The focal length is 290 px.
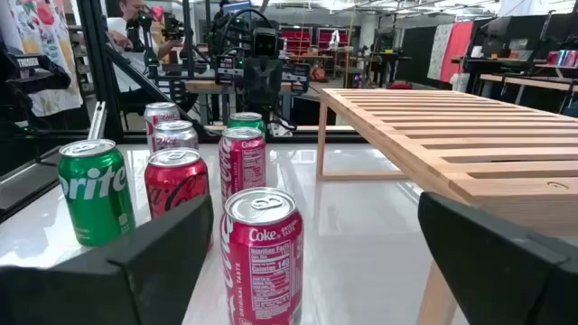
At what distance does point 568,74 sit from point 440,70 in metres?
1.521

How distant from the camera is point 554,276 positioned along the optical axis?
0.057 m

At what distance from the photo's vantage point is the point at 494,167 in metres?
0.184

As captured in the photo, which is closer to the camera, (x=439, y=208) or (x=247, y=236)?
(x=439, y=208)

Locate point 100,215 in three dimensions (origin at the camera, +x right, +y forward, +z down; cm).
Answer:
(-21.7, 33.8, 6.3)

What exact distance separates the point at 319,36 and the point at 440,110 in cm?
449.9

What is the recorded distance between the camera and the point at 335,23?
4.496 metres

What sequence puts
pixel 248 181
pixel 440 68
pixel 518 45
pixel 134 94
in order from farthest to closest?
pixel 440 68
pixel 518 45
pixel 134 94
pixel 248 181

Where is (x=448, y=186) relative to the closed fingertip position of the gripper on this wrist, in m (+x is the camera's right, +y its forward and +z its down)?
(0.083, 0.058, -0.004)

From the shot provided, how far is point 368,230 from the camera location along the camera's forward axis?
40.8cm

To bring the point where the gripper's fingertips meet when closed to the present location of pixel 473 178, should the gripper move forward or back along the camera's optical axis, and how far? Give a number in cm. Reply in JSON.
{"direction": "forward", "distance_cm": 5.9}

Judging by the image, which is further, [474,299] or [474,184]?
[474,184]

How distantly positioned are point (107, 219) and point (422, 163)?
0.345m

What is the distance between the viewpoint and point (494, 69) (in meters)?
3.628

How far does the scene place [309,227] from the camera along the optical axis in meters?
0.413

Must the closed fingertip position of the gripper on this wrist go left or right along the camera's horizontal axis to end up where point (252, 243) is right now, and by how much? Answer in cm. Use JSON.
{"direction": "left", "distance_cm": 3.0}

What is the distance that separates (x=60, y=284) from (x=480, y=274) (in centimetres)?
9.3

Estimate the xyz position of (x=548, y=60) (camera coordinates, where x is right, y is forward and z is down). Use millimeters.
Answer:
(2890, 3182, -1107)

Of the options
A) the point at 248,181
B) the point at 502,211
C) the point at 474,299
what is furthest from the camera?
the point at 248,181

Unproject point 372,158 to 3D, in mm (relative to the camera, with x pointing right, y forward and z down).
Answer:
(199, 676, -7)

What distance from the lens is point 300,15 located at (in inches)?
174.26

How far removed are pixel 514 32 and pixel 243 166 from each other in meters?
4.608

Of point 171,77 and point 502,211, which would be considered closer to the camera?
point 502,211

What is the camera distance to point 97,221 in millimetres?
338

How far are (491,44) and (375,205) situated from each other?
4468 millimetres

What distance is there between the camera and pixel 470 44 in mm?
3803

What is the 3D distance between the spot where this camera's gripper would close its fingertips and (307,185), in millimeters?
431
